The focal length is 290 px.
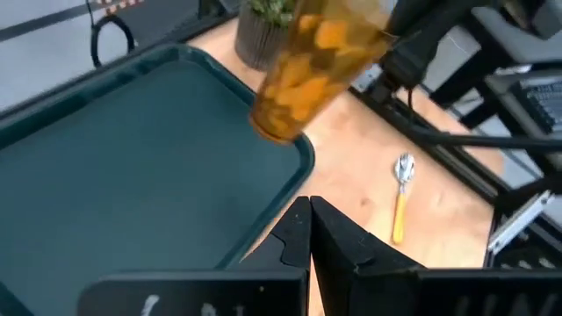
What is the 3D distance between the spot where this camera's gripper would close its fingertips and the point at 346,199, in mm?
418

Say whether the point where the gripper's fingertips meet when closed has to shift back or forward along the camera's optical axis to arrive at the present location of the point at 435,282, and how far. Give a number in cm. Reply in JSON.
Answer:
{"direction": "back", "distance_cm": 7.6}

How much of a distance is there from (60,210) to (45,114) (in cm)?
14.1

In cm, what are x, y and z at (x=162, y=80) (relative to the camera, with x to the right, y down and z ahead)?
(-21.4, -14.2, 50.0)

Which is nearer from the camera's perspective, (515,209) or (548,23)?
(548,23)

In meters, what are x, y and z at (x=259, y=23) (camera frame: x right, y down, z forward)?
(-0.041, -0.239, 0.493)

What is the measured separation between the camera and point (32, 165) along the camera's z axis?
369mm

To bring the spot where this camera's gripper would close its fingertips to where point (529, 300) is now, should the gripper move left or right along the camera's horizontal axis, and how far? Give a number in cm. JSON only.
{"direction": "right", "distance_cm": 2.0}

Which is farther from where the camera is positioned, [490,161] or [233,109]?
[490,161]

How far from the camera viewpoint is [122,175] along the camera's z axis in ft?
1.314

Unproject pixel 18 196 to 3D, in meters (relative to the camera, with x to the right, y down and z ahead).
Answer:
(-0.328, 0.044, 0.347)

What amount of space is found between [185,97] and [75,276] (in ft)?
1.012

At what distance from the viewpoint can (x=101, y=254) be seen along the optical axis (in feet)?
1.141

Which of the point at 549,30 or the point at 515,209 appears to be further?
the point at 515,209

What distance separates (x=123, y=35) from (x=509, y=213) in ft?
5.765

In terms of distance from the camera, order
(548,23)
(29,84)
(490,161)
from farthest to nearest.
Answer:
(29,84) → (490,161) → (548,23)

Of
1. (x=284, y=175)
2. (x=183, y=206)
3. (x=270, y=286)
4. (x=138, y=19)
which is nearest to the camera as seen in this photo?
(x=270, y=286)

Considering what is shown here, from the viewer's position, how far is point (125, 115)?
445 millimetres

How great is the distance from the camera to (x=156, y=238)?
37.8 cm

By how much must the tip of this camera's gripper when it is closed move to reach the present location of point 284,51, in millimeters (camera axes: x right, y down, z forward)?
(-9, -121, 154)

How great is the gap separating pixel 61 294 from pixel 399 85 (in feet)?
2.157

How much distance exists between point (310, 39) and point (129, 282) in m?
0.239

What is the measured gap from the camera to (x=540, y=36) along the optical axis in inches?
8.80

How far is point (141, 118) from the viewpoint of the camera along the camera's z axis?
0.453m

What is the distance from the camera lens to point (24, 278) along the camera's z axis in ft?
1.028

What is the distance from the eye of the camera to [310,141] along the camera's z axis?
517 millimetres

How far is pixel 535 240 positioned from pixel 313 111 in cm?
66.2
